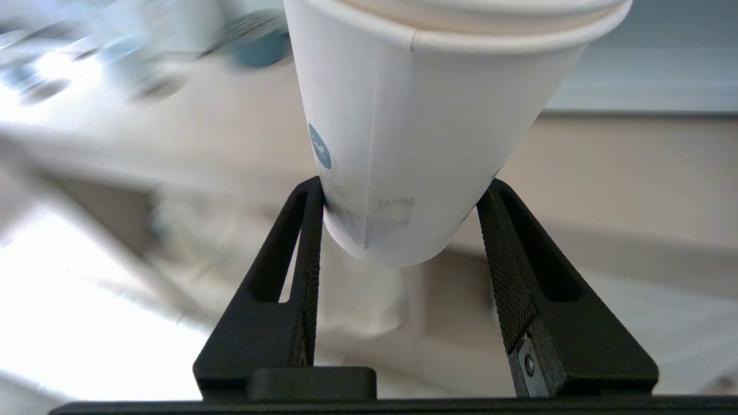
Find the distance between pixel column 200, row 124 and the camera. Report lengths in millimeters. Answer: 580 mm
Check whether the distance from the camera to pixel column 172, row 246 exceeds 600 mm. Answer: Yes
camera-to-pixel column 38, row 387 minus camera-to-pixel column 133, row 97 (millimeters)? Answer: 635 mm
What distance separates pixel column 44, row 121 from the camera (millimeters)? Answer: 656 mm
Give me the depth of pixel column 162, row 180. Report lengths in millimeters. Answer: 626 mm
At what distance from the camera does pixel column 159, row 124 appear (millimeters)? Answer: 599 mm
